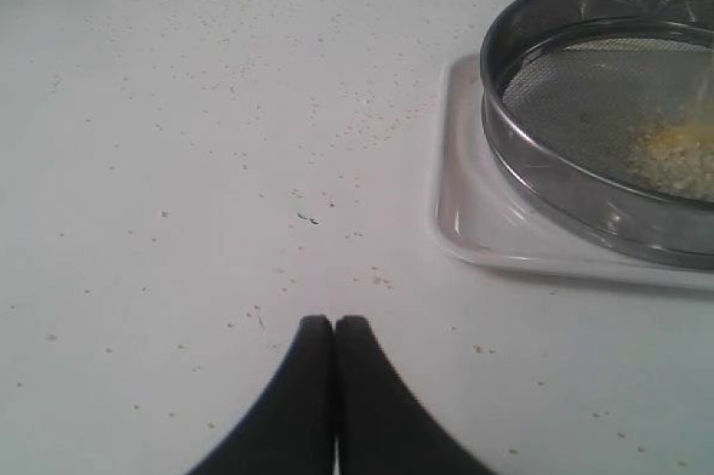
### Distance from the jaw tips to the sieve near column 594, row 61 along the approach axis?
Approximately 12.0 inches

### Distance from the jaw tips to the tray near column 486, row 227 along the approach axis?
Approximately 7.4 inches

### Could you work out how far sideways the hand has to go to line up with the sieve near column 594, row 61?
Right: 7.0 inches

